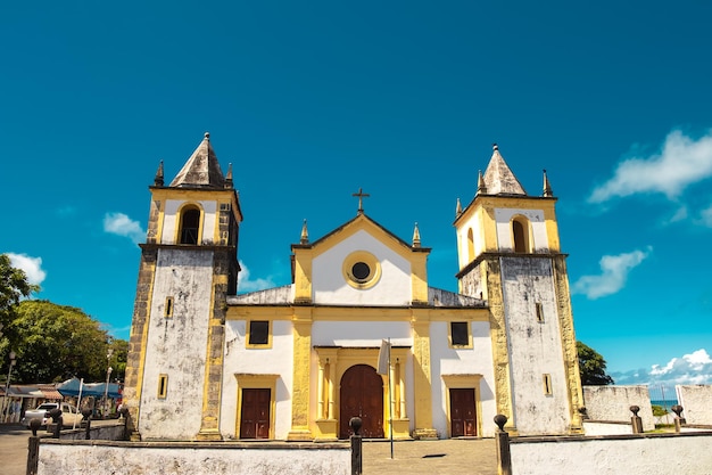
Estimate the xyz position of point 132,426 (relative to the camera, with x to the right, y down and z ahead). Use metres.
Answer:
(-8.70, 7.35, 20.64)

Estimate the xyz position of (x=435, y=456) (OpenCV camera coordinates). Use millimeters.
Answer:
(2381, 6577, 15969)

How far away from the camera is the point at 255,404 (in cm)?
2138

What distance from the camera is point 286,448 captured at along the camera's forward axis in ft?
35.3

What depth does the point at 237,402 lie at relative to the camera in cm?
2123

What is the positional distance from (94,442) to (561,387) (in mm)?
18502

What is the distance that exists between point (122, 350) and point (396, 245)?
42304 millimetres

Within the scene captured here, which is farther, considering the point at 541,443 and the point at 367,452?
the point at 367,452

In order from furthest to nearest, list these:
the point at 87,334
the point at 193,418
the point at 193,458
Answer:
the point at 87,334 → the point at 193,418 → the point at 193,458

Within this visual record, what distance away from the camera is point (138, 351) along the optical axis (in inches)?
845

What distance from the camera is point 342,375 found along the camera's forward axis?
21859 millimetres

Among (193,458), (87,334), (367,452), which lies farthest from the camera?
(87,334)

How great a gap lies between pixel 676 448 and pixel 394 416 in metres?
10.8

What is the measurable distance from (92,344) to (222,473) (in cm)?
4087

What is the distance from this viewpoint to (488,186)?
2720 centimetres

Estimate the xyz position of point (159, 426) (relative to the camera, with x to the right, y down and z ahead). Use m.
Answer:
(-7.68, 7.39, 20.77)

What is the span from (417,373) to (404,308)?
275 cm

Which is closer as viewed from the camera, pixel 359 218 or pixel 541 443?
pixel 541 443

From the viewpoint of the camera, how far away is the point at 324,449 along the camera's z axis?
10773 millimetres

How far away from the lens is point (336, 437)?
68.1 ft

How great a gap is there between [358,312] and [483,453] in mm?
8258

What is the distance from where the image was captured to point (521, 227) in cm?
2627
